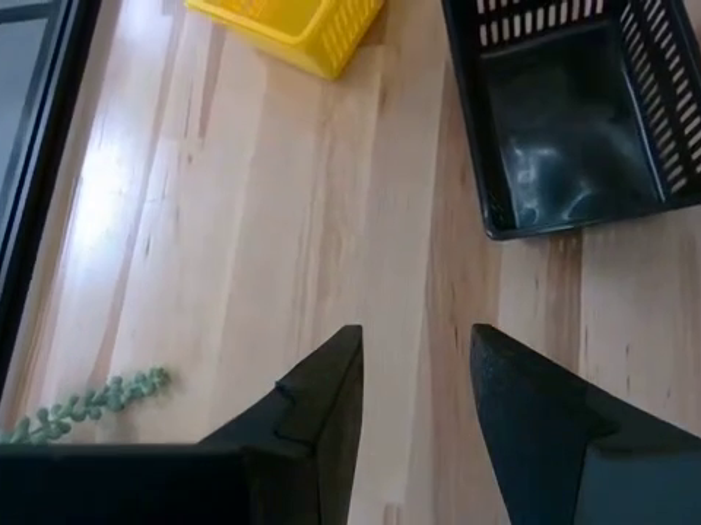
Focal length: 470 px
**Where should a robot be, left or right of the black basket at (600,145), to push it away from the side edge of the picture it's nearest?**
right

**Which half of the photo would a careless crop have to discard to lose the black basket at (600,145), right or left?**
right

